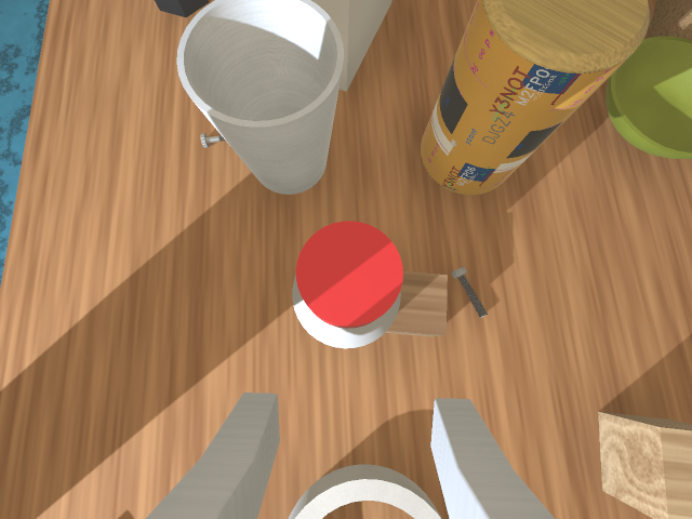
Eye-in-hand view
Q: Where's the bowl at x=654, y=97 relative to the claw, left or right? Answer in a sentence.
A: With the gripper as reference, the bowl at x=654, y=97 sits to the right.
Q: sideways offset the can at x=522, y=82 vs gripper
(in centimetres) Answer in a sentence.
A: The arm's lateral step to align the jaws with the can at x=522, y=82 is 6.7 centimetres right.
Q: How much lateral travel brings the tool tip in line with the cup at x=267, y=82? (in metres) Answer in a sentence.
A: Compared with the fingertips, the cup at x=267, y=82 sits off to the side by 0.055 metres left.
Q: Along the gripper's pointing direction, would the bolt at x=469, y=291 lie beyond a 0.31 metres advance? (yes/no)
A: no
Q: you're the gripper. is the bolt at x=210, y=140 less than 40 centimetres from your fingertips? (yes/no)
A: yes
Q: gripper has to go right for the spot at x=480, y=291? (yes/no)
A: yes
